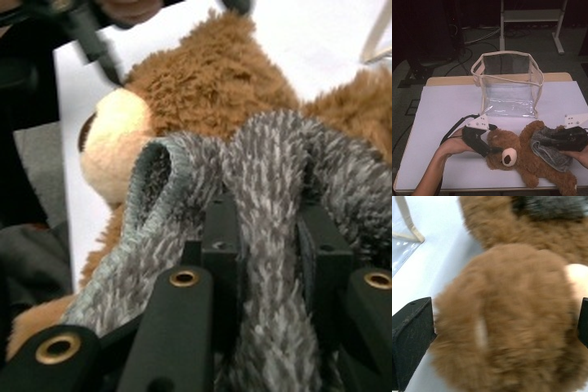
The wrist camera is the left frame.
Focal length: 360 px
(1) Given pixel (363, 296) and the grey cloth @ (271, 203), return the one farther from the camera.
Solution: the grey cloth @ (271, 203)
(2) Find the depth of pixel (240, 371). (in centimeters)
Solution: 6.9cm
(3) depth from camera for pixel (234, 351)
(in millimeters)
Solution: 73mm
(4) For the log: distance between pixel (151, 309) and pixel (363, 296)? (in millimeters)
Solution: 38mm
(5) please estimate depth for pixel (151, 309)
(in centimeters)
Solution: 6.2cm
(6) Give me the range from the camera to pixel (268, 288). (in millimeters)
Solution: 77mm
